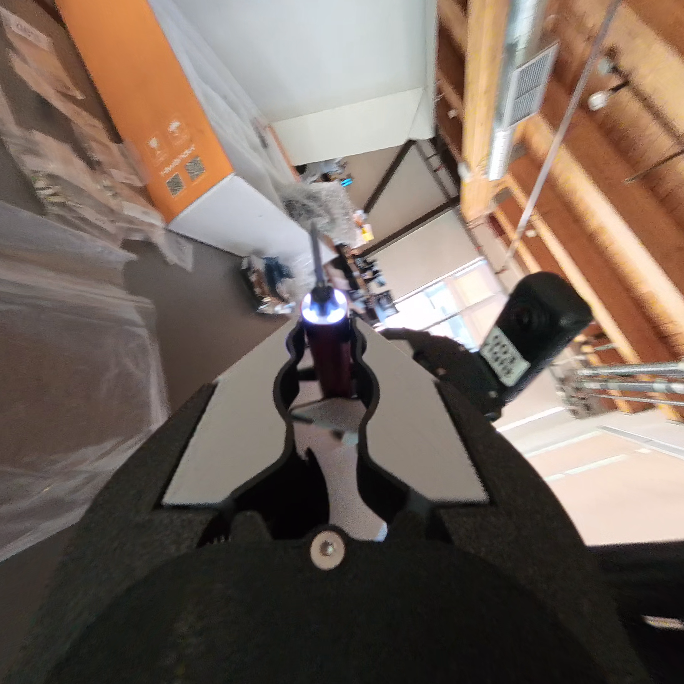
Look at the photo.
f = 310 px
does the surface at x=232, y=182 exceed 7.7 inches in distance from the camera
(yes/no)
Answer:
yes
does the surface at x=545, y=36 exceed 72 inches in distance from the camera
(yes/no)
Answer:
yes
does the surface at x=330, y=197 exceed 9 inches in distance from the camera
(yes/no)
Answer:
yes
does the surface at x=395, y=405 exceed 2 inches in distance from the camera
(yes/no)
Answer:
yes
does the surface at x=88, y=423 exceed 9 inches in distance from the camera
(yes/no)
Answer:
no
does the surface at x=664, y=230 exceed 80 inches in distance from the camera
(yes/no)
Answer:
yes
